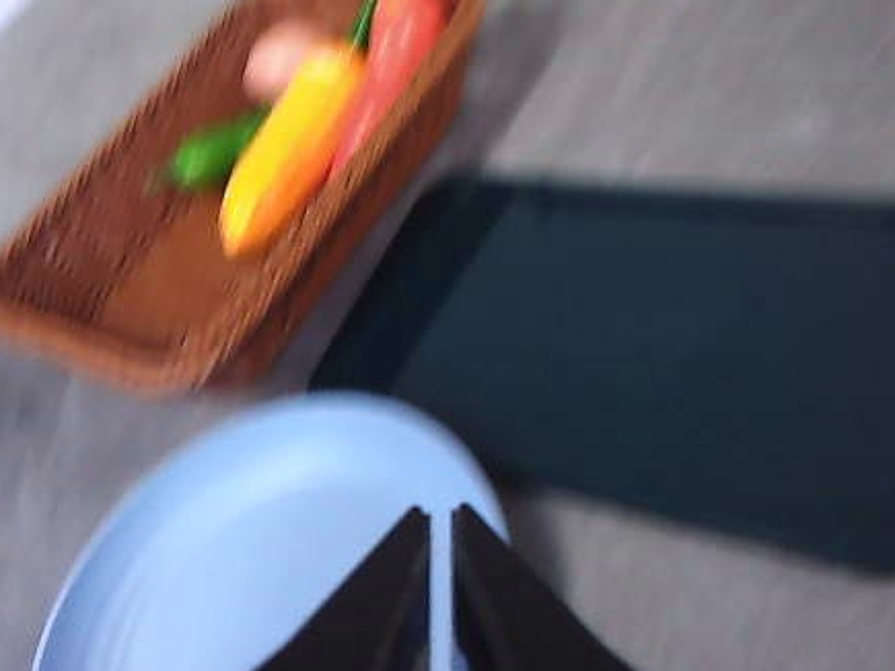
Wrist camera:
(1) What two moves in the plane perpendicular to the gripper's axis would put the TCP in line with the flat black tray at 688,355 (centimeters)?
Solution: Move the gripper 10.1cm to the right and 7.9cm down.
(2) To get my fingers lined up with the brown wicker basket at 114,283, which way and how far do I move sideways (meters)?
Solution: That's 0.184m to the left.
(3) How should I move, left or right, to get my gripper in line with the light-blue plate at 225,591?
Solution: Hmm, left.
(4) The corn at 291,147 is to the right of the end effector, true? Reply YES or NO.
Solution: NO
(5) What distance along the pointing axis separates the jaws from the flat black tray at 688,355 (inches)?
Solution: 9.3in along the approach axis.
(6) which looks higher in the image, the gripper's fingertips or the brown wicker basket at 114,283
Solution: The brown wicker basket at 114,283 is higher in the image.
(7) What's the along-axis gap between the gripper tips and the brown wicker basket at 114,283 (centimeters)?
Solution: It's 39.7cm.
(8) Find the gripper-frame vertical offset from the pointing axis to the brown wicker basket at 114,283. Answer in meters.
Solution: Move the gripper 0.106m down.
